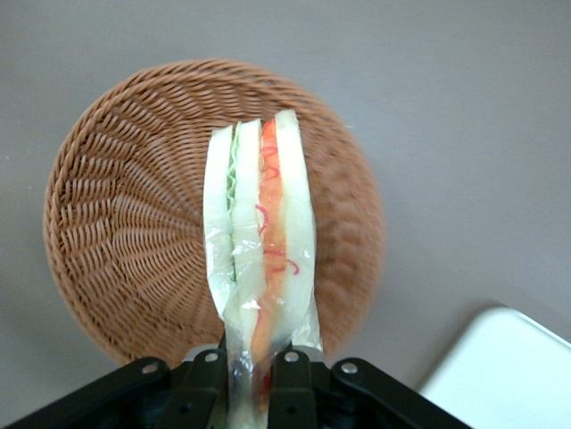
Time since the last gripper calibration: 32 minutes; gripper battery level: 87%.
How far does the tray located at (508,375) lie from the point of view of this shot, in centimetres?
35.4 centimetres
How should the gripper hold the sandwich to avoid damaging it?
Gently, without squeezing the soft bread.
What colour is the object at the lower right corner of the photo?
The object at the lower right corner is white.
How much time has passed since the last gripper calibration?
32 minutes
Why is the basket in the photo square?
The basket is not square; it is round.
